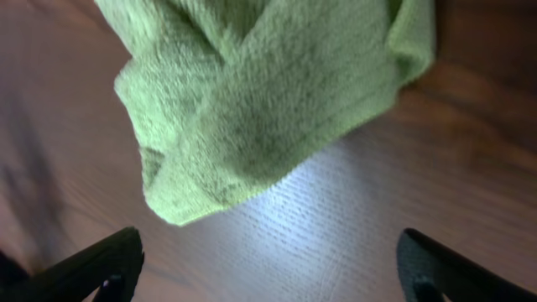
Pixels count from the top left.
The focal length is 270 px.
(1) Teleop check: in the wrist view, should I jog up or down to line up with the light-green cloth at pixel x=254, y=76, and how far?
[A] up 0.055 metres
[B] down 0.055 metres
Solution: A
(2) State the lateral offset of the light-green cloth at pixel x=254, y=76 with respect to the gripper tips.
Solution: left 0.004 metres
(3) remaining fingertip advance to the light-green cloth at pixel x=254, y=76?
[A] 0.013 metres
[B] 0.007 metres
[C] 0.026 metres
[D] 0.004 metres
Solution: C
